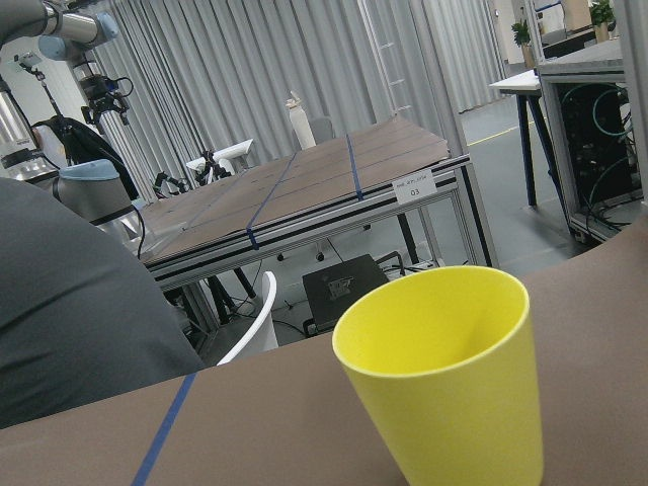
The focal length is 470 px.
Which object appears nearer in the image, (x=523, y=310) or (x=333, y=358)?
(x=523, y=310)

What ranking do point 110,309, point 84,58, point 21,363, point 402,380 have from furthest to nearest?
point 84,58 > point 110,309 > point 21,363 > point 402,380

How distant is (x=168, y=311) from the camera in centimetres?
81.5

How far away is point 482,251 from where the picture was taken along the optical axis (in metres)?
1.000

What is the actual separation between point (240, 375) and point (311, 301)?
1.360 m

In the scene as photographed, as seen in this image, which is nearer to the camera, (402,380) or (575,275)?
(402,380)

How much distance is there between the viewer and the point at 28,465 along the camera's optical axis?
0.355 m

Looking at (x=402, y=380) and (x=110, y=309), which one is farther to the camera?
(x=110, y=309)

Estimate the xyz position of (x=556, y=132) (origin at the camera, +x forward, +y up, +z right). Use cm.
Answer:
(211.1, 50.8, 104.5)

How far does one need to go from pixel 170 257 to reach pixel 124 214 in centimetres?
24.6

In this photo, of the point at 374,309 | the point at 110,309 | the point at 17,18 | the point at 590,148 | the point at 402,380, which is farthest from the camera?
the point at 590,148

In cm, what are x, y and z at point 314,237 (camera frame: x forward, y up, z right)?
(99.3, 1.6, -2.0)

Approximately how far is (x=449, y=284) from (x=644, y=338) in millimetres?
130

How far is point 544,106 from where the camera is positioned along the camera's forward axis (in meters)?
2.107

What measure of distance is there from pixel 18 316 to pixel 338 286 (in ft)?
4.159

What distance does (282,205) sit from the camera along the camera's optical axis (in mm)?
1107

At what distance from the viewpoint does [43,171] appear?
1139mm

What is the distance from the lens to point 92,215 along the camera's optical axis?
1.125 m

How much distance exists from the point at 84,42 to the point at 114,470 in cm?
141.9

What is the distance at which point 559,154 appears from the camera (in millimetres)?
2150

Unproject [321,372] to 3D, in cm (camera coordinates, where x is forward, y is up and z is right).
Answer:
(34.0, -9.2, -0.2)

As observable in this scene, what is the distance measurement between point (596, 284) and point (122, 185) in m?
1.116

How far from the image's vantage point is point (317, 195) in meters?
1.066
